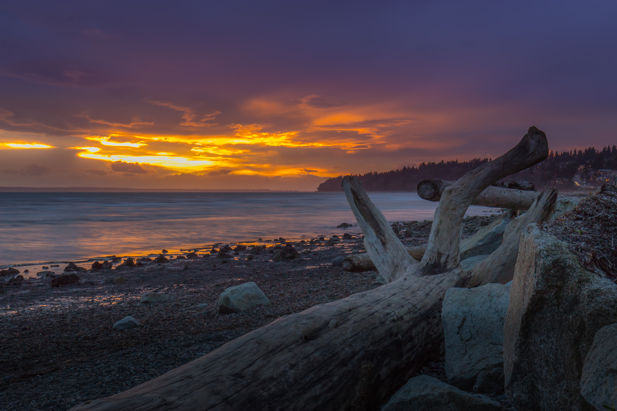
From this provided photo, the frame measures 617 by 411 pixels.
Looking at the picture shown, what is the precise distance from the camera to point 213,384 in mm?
1795

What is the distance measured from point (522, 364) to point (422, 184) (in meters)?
3.16

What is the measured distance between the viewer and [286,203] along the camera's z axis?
69500 mm

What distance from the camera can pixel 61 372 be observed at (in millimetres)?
3293

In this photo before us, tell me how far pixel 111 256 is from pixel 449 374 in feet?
44.2

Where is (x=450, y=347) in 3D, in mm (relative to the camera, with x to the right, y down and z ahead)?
(1086, 1081, 2775)

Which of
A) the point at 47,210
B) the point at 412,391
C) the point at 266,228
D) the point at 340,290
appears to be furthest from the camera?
the point at 47,210

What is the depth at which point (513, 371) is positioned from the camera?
2113mm

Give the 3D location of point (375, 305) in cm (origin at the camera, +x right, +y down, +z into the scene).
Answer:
(53, 78, 286)

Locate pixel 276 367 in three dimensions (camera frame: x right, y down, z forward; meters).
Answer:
(-0.18, 0.88, 1.98)

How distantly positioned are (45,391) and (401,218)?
2977 centimetres

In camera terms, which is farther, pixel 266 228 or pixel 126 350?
pixel 266 228

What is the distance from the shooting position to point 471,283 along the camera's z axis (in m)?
4.12

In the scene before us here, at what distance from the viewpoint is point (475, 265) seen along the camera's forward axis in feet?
14.1

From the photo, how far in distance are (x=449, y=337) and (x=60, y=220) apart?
34325mm

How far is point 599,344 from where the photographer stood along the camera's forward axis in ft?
5.51

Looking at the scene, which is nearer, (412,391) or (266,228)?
(412,391)

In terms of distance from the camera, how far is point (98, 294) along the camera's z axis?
293 inches

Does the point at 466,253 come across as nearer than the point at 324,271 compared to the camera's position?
Yes

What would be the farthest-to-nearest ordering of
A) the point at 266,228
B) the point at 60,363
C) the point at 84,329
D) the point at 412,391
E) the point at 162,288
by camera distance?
the point at 266,228
the point at 162,288
the point at 84,329
the point at 60,363
the point at 412,391

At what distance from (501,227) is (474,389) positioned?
17.1ft

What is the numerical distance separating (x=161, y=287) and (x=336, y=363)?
6.83 m

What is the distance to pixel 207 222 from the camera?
91.8 ft
